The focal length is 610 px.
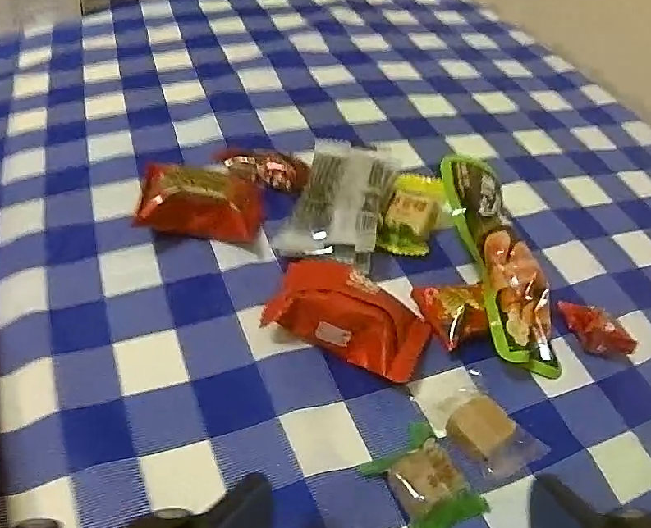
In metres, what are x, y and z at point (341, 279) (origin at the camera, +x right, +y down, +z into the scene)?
(0.006, 0.006, 0.248)

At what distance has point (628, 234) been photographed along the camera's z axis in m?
0.338

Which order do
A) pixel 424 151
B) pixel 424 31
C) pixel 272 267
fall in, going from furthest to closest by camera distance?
pixel 424 31
pixel 424 151
pixel 272 267

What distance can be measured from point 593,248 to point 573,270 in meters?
0.027

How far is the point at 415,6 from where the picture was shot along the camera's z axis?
57.7 cm

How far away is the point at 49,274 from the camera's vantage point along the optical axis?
27.4 centimetres

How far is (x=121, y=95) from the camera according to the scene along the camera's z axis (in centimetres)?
40.0

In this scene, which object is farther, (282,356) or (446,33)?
(446,33)

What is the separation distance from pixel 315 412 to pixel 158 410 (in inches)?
2.41

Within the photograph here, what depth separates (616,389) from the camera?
0.249m

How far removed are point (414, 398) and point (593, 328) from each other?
94 mm

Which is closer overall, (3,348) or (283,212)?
(3,348)

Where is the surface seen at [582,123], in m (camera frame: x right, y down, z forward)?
(0.194, -0.113, 0.435)

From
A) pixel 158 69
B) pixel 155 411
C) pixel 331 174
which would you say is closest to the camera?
pixel 155 411

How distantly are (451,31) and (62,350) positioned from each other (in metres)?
0.451

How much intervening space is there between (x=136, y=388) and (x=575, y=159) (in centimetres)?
31.8

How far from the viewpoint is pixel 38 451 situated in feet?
0.677

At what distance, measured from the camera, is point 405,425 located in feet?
0.749

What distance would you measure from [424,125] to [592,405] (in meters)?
0.227

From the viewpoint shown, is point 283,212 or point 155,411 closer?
point 155,411

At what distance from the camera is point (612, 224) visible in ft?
1.126

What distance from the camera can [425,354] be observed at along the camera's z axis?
25.5 cm

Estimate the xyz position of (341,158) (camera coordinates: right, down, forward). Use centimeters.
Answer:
(0.8, -5.6, 32.3)
